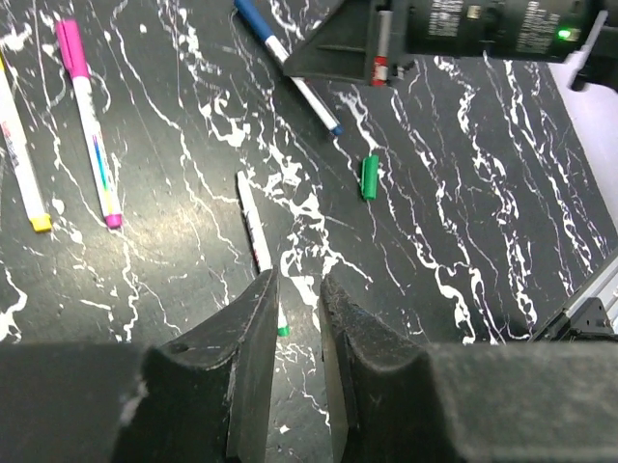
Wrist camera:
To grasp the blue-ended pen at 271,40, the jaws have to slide left.
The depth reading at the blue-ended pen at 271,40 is 13 inches.
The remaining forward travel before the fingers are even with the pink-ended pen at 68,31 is 7 inches.
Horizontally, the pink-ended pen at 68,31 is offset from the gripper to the left.
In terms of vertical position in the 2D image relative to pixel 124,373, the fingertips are further up.
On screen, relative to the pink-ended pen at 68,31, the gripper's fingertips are lower.
